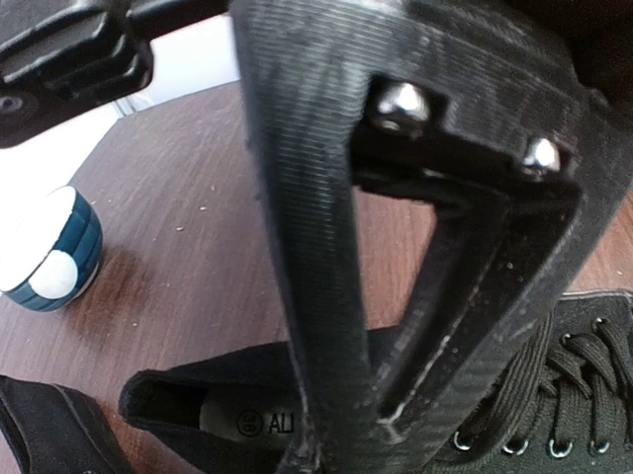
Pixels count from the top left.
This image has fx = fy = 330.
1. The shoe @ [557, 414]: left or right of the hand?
right
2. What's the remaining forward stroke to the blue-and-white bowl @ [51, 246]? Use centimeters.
10.3
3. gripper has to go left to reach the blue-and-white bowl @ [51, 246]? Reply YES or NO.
YES
